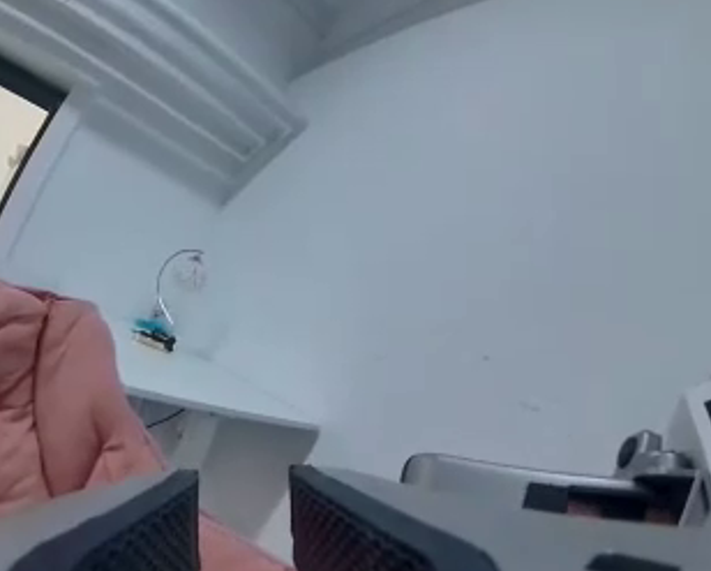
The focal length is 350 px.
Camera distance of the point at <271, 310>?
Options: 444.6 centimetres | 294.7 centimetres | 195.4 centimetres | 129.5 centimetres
129.5 centimetres
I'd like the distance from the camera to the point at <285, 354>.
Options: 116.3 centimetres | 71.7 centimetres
116.3 centimetres
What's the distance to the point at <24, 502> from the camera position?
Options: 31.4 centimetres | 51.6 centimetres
31.4 centimetres
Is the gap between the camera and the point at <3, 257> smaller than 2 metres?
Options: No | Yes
Yes
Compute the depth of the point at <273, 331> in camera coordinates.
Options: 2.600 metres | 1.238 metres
1.238 metres
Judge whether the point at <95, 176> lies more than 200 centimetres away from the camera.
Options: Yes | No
No
